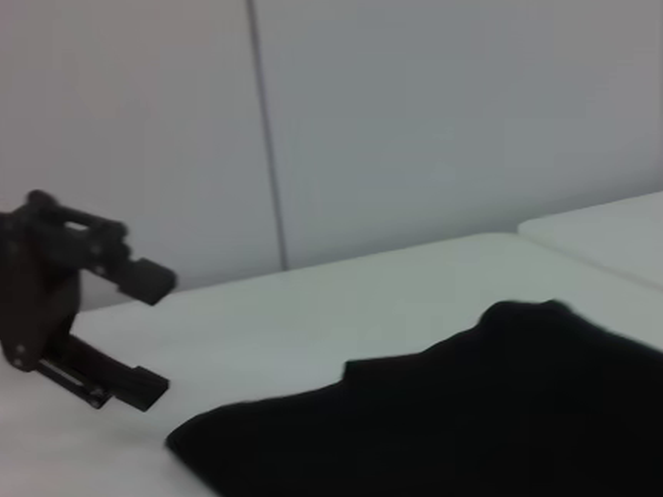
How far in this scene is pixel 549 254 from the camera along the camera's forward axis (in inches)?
29.34

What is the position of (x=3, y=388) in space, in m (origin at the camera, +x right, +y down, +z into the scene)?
(-0.204, 0.088, 0.590)

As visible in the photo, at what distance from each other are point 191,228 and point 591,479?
435 millimetres

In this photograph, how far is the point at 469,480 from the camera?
0.417 meters

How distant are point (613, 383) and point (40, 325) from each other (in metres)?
0.298

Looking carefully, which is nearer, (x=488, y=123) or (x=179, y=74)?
(x=179, y=74)

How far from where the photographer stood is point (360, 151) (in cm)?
79.4

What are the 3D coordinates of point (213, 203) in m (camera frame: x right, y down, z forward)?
(-0.096, -0.036, 0.761)

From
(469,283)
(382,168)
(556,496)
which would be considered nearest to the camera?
(556,496)

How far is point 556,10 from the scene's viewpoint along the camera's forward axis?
0.822 m

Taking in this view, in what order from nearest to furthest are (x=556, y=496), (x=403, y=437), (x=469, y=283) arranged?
(x=556, y=496), (x=403, y=437), (x=469, y=283)

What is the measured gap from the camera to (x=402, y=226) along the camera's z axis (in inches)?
32.56

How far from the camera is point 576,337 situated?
56.1 centimetres

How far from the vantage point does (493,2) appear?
799mm

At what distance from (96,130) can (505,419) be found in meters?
0.402

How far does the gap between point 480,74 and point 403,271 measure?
19.7 centimetres

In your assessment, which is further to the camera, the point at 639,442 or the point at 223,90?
the point at 223,90

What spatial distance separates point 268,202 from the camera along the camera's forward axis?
77.7 centimetres

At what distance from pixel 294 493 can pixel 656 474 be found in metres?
0.162

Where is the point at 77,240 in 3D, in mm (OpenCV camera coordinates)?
(-114, -3, 427)

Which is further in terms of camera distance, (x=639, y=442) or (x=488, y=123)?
(x=488, y=123)

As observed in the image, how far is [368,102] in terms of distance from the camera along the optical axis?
0.785 m

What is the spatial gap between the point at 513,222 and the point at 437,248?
10.8 cm
